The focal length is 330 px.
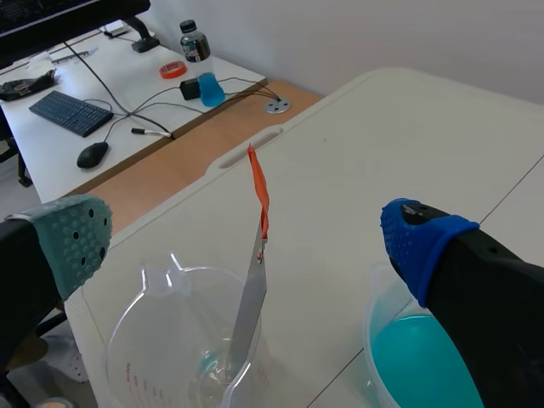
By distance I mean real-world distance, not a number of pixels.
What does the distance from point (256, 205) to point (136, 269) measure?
140 millimetres

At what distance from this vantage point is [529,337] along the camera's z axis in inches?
2.53

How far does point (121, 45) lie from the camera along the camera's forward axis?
1.43 metres

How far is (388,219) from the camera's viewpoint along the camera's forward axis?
0.11m

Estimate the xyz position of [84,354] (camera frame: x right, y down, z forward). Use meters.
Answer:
(-0.167, 0.133, 0.284)

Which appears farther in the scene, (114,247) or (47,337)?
(47,337)

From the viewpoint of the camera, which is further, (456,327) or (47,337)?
(47,337)

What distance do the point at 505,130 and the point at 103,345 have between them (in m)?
0.47

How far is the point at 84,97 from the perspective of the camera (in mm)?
1136

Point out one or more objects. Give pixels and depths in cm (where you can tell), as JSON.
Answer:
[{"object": "blue solution", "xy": [416, 357], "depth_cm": 22.0}, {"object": "metal plate", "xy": [248, 297]}, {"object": "white table", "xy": [382, 144], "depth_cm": 40.0}, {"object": "mouse", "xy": [92, 154], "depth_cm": 84.2}, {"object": "keyboard", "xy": [70, 112], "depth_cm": 104.1}, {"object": "clear beaker", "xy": [139, 339]}]

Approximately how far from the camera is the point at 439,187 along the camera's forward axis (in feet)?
1.13

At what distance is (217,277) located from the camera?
223 mm

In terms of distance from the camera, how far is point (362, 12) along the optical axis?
663 millimetres

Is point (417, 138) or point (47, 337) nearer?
point (417, 138)

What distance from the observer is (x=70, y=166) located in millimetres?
863

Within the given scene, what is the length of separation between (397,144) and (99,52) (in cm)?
148.9

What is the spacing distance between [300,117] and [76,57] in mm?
1419

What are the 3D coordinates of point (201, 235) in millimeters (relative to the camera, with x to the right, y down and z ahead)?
(-81, 36, 354)
